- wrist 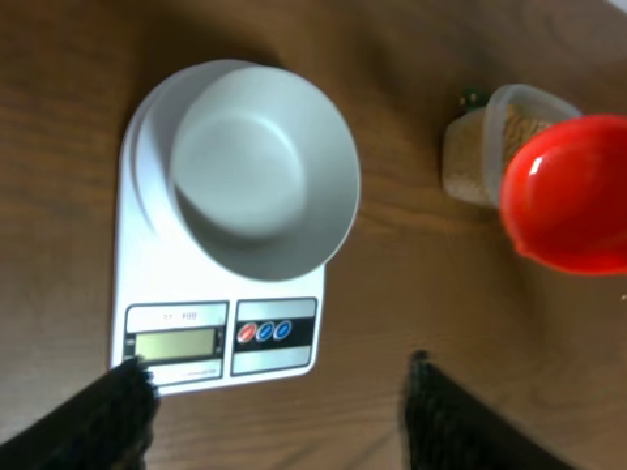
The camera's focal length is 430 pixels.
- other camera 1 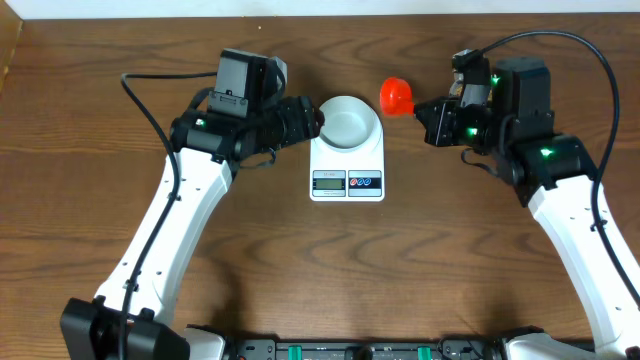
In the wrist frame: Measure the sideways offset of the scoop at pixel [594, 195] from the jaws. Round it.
Right by 14 centimetres.
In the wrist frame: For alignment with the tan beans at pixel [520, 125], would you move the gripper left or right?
Right.
